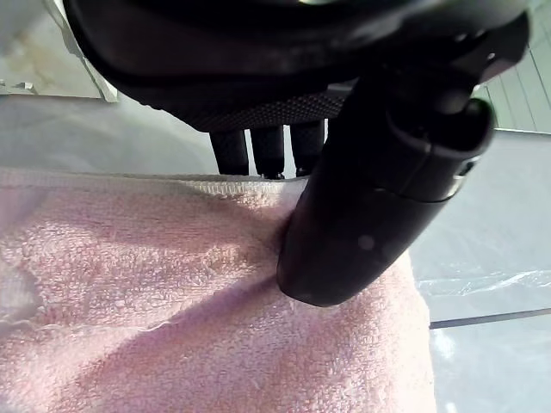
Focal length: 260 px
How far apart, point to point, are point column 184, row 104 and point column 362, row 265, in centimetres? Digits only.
5.9
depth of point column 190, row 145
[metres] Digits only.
0.245
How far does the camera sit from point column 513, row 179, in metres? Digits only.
0.349
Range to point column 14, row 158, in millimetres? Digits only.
204
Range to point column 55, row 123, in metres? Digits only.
0.219
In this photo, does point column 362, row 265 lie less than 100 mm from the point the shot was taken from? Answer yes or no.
yes
